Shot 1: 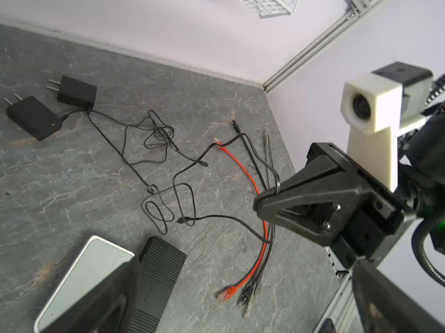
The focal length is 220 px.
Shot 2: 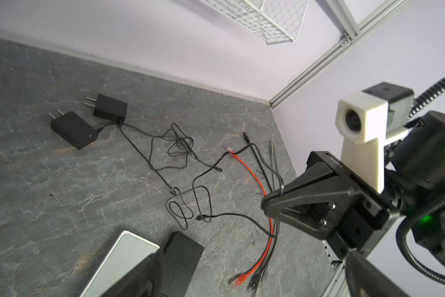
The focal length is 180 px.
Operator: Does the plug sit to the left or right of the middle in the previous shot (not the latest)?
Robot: Left.
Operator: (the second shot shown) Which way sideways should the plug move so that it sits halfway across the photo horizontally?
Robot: Right.
